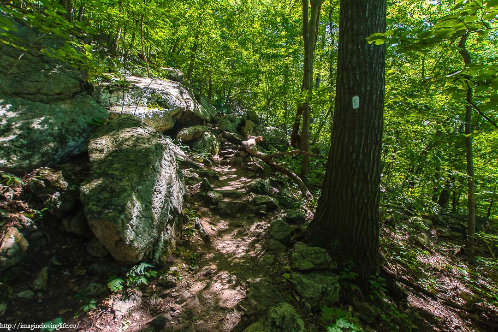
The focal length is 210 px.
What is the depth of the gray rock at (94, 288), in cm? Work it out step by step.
Endpoints: (85, 288), (106, 289)
Physical size ≈ 25.5 cm
Size in the image = √((106 - 85)² + (289 - 288)²) = 21 px
Distance = focal length × physical size / size in the image = 210 × 25.5 / 21 = 255.0 cm
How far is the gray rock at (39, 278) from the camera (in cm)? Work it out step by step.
Endpoints: (43, 267), (40, 289)
Physical size ≈ 26.4 cm
Size in the image = √((43 - 40)² + (289 - 267)²) = 22 px
Distance = focal length × physical size / size in the image = 210 × 26.4 / 22 = 252.0 cm
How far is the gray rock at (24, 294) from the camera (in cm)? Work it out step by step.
Endpoints: (16, 293), (33, 296)
Physical size ≈ 18.7 cm
Size in the image = √((33 - 16)² + (296 - 293)²) = 17 px
Distance = focal length × physical size / size in the image = 210 × 18.7 / 17 = 231.0 cm
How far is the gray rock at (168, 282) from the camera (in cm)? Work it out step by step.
Endpoints: (157, 281), (176, 281)
Physical size ≈ 27.4 cm
Size in the image = 176 - 157 = 19 px
Distance = focal length × physical size / size in the image = 210 × 27.4 / 19 = 302.8 cm
